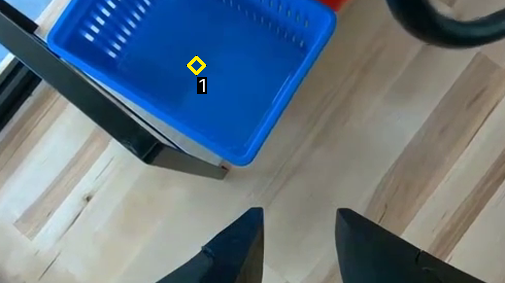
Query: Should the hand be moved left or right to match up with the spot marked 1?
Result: Left
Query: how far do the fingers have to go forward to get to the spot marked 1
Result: ~18.5 centimetres
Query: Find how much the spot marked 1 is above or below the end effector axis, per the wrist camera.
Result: 4.1 centimetres up
